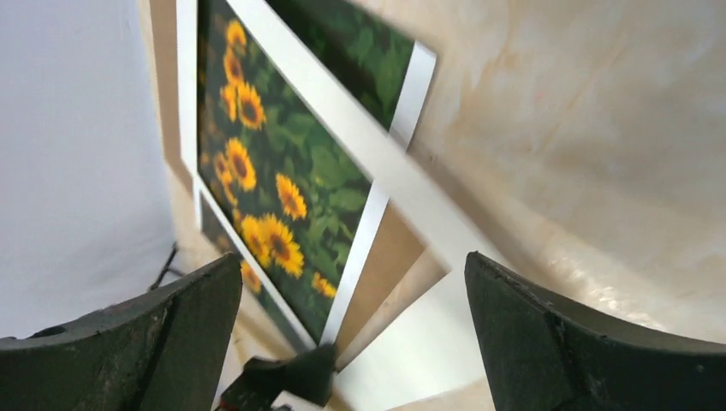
Tell me how far it is between the point at (22,312) and the point at (463,317). (Unit: millimeters) Return JSON.
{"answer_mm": 772}
Estimate the camera's range to the point at (459,196). (Unit: millimeters) Return JSON.
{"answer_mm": 198}
Which is closer: the point at (697,202), the point at (90,338)? Return JSON.
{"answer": "point at (90,338)"}
i need the depth for the point at (22,312)
(Unit: millimeters) Return JSON.
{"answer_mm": 631}
How much more depth does the point at (475,295) have than the point at (509,347) (millimeters)? Return JSON.
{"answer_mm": 31}
Can you tell how far the point at (463,317) is from the camera (millimeters)? Return JSON.
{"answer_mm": 228}
Measure the straight-line distance from the point at (459,196) to the point at (509,347). (Unit: millimeters) Return JSON.
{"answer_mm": 105}
Give an estimate of the distance between the point at (697,202) and the point at (475,295). (Unit: millimeters) Return JSON.
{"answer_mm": 82}
